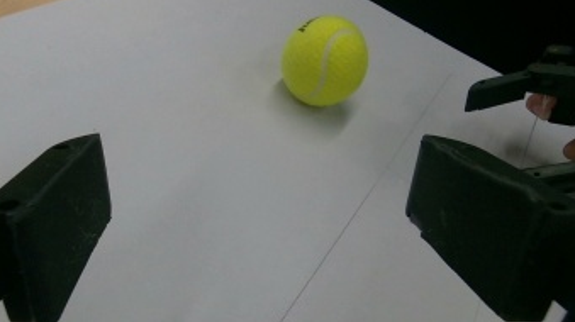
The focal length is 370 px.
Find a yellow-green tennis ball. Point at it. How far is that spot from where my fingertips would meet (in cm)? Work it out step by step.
Where the fingertips would meet: at (251, 170), depth ≈ 10.8 cm
Yellow-green tennis ball: at (324, 60), depth ≈ 25.8 cm
Forward = object depth - fingertip depth = 25.8 - 10.8 = 15.0 cm
Right of the fingertips ≈ 5.8 cm
Down from the fingertips ≈ -8.4 cm
Distance = sqrt(forward^2 + right^2 + down^2) = sqrt(15.0^2 + 5.8^2 + (-8.4)^2) = 18.1 cm
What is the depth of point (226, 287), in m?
0.197
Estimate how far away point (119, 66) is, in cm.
28.2
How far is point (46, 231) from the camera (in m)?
0.074
